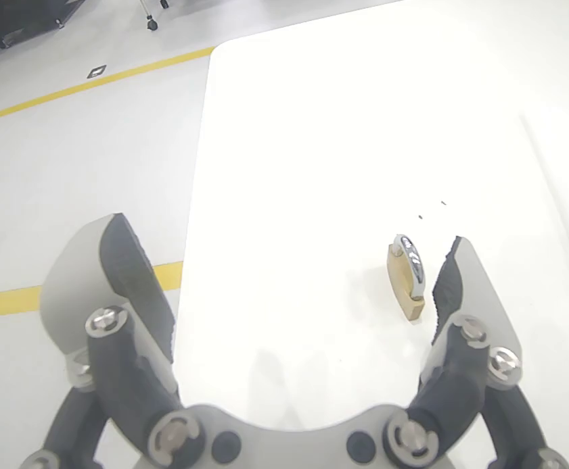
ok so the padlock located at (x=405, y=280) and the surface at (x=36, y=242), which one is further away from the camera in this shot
surface at (x=36, y=242)
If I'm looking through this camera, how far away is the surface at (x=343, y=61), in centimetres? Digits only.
39.6
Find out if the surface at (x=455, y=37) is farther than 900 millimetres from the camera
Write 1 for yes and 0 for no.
0
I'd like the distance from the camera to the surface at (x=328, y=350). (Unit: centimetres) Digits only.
22.7
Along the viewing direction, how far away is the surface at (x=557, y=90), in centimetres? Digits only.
28.8
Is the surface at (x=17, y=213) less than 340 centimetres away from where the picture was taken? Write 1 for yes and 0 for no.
1
